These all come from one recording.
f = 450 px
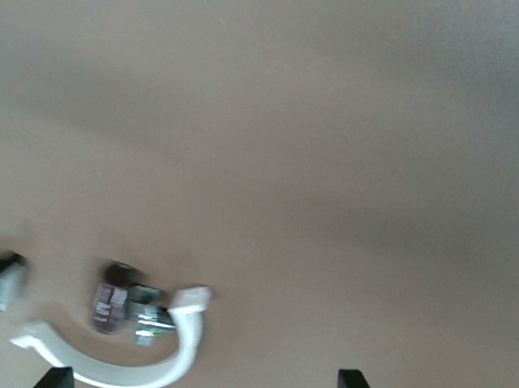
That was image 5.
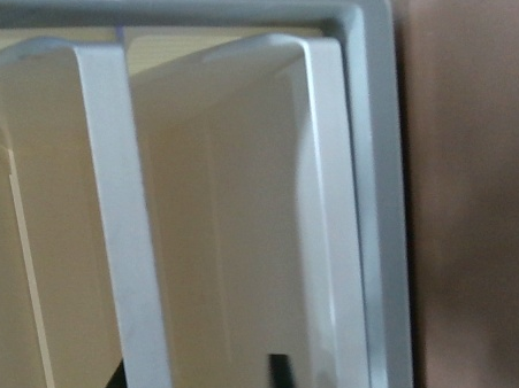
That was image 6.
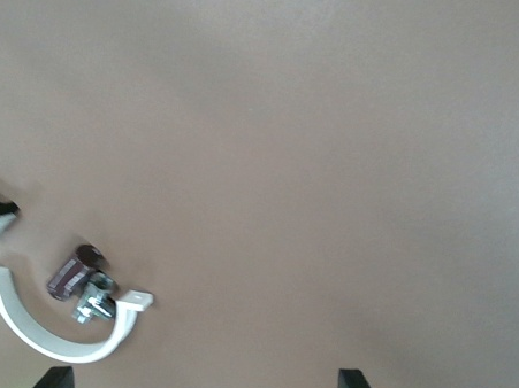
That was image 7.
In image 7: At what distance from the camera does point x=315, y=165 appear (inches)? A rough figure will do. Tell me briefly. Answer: Approximately 14 inches.
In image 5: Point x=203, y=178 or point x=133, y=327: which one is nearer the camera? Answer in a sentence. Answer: Point x=203, y=178 is the nearer one.
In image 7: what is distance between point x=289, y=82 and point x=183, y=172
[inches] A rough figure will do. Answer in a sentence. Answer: My estimate is 5 inches.
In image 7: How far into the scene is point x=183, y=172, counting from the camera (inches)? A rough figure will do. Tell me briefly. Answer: Close to 15 inches.
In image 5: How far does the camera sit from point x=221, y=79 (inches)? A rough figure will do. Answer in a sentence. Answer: The depth is 11 inches.
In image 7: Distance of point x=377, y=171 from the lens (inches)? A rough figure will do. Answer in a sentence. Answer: Its depth is about 14 inches.
